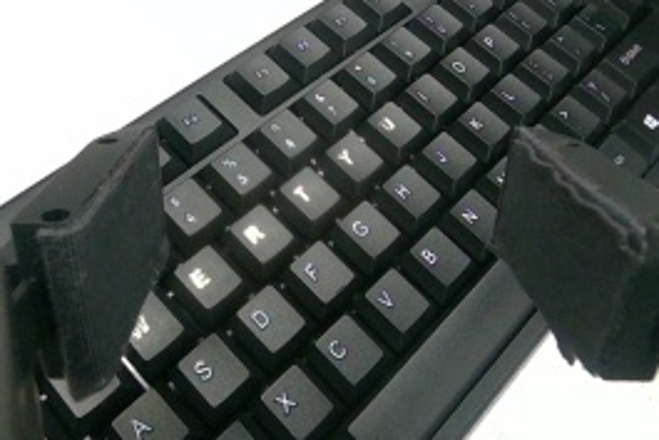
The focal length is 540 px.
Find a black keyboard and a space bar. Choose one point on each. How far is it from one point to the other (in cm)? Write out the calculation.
Black keyboard: pixel (341, 329), depth ~ 13.8 cm
Space bar: pixel (394, 426), depth ~ 13.0 cm
Difference in the image plane ~ 2.5 cm
Depth difference = 13.8 - 13.0 = 0.8 cm
Total distance = sqrt(difference in the image plane**2 + depth difference**2) = sqrt(2.5**2 + 0.8**2) = 2.6 cm
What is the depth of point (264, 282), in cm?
14.5
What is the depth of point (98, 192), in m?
0.085
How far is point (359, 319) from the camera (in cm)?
14.4
